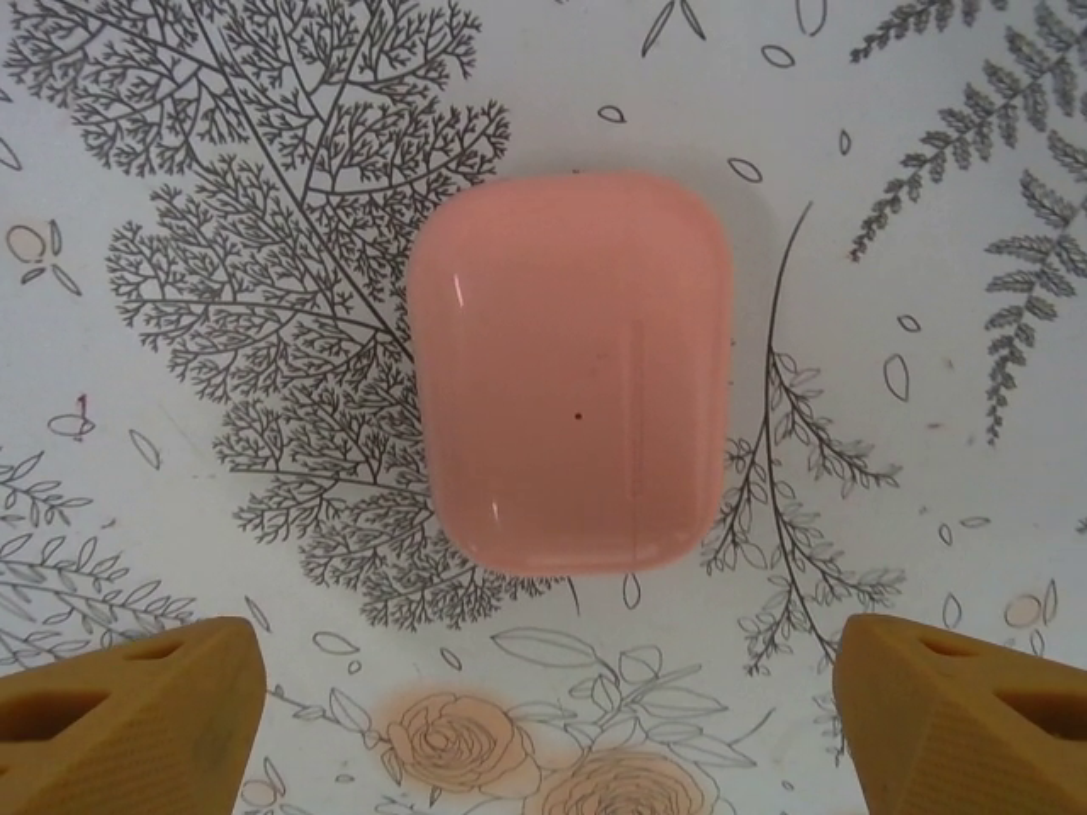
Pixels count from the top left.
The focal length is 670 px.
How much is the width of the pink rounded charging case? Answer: approximately 0.044 m
